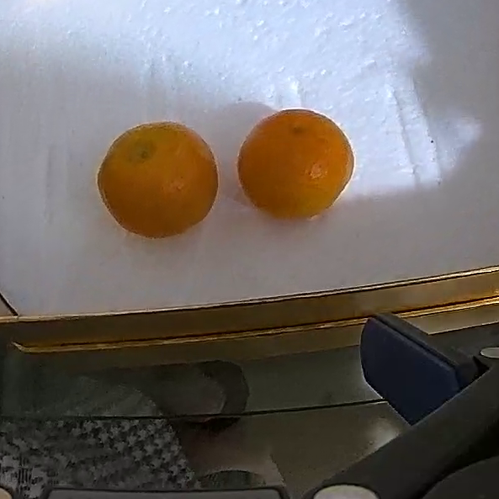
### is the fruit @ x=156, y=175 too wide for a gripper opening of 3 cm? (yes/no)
Yes

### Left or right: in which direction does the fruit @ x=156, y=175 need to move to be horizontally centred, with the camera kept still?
Right

